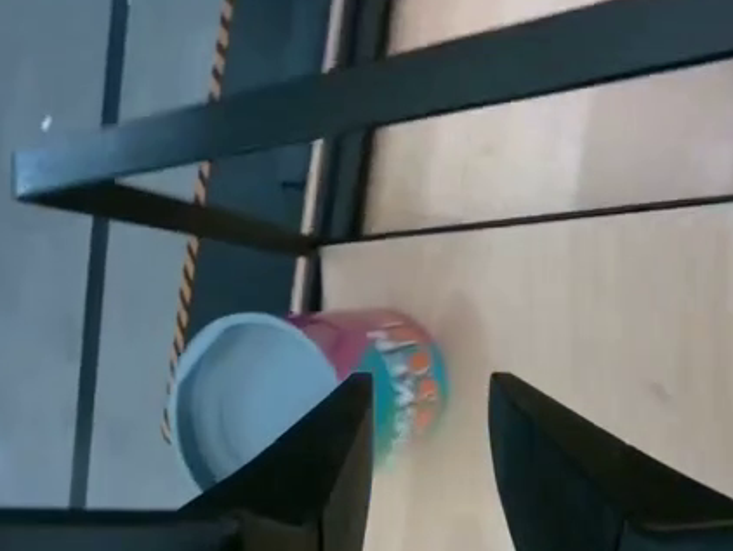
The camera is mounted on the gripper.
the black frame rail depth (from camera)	6.6 cm.
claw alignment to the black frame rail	Right by 2.9 cm, then up by 6.3 cm.
